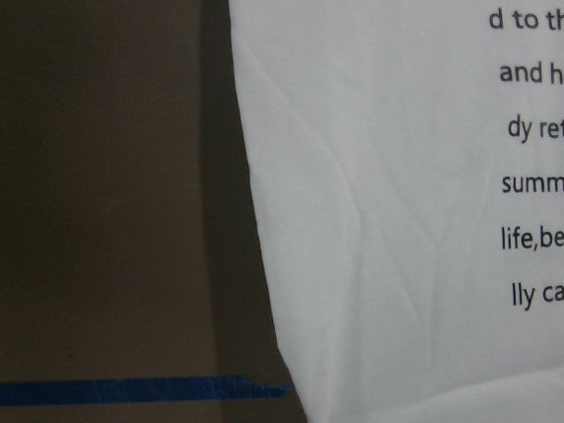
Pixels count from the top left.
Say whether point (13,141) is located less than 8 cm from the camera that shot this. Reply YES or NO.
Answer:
NO.
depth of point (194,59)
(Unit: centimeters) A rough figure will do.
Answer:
Roughly 19 cm.
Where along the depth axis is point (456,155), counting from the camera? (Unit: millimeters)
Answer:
Roughly 192 mm.
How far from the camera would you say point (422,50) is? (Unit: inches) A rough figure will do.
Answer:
Roughly 8 in.
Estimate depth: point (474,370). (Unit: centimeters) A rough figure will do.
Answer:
Roughly 19 cm.
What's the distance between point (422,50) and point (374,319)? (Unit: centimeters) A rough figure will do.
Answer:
Roughly 11 cm.
